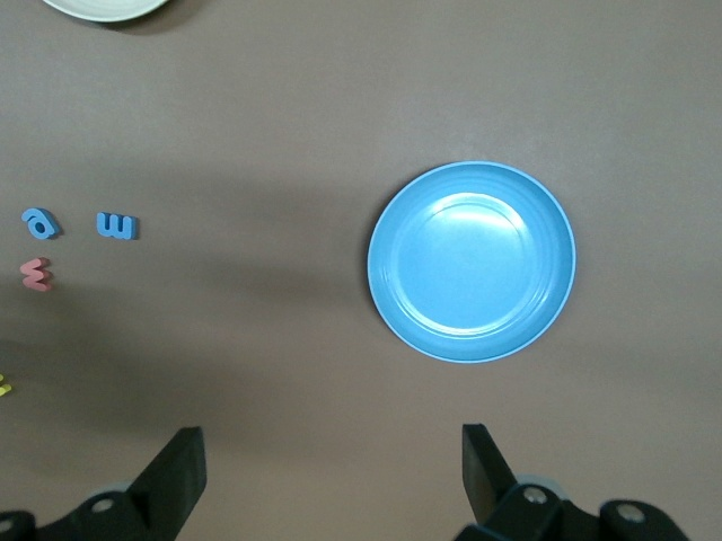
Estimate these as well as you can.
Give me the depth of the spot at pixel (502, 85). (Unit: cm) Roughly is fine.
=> 40 centimeters.
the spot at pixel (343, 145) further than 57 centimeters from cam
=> No.
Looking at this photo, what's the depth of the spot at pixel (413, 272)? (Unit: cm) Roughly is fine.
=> 44 centimeters.
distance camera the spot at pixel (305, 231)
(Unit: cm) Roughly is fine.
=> 44 centimeters.
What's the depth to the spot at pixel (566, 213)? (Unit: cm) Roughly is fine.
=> 43 centimeters.
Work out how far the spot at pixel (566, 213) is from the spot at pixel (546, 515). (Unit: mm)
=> 382 millimeters.
